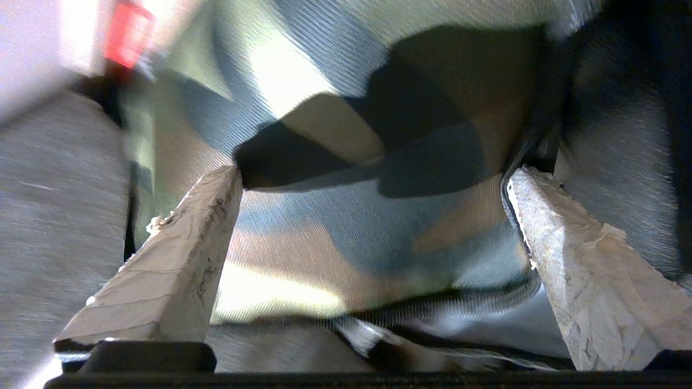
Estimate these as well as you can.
[request] Find the distance between point x=22, y=168 and the camera. [meters] Just the number.
[reply] 0.454
[request] Find the distance between point x=41, y=307 and the camera. [meters] Just the number.
[reply] 0.469
[request] Find the distance between point x=44, y=210 and the camera. [meters] Just the number.
[reply] 0.468
